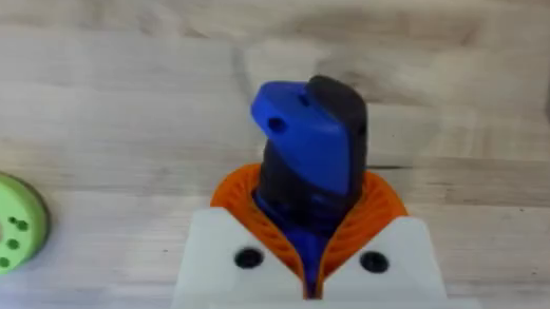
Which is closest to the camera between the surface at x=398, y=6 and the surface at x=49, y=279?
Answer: the surface at x=398, y=6
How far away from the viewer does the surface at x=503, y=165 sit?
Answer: 0.36 m
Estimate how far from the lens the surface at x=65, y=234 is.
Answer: 0.36 m
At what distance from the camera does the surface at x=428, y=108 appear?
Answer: 0.34 m
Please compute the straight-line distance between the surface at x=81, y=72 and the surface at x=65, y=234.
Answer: 0.15 m
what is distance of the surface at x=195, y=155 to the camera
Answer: 0.35 m
